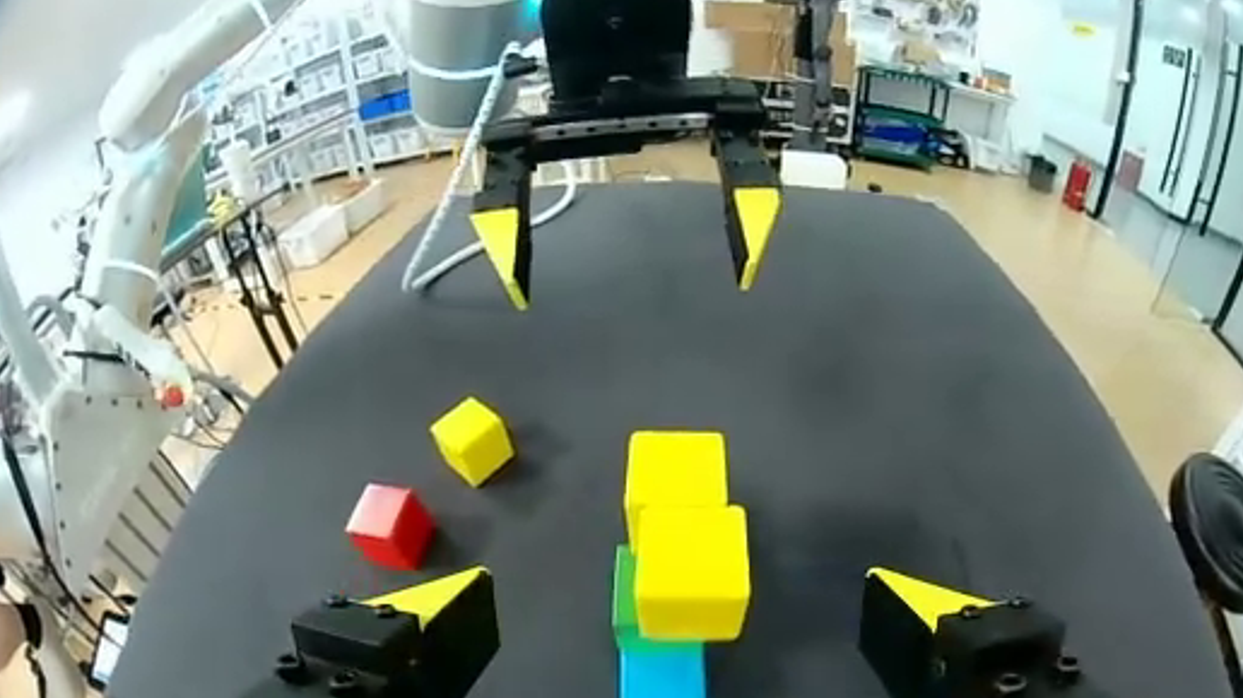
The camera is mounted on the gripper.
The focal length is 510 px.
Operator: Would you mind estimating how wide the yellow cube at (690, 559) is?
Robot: around 3 centimetres
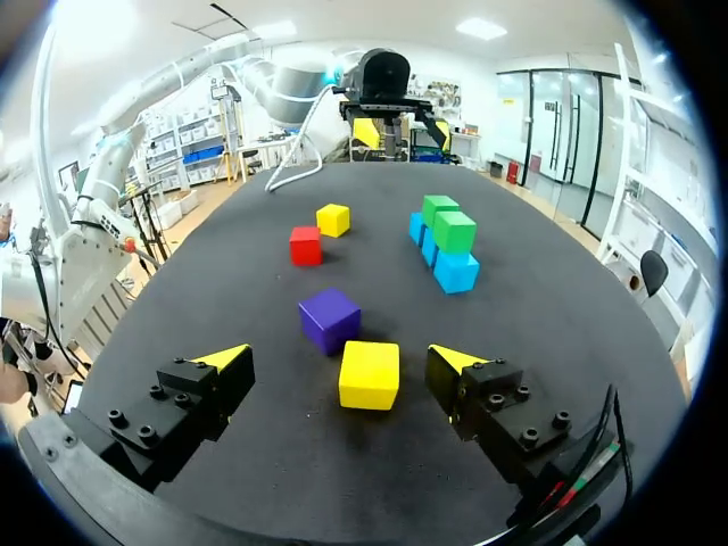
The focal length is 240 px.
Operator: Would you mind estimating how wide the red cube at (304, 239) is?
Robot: around 3 centimetres
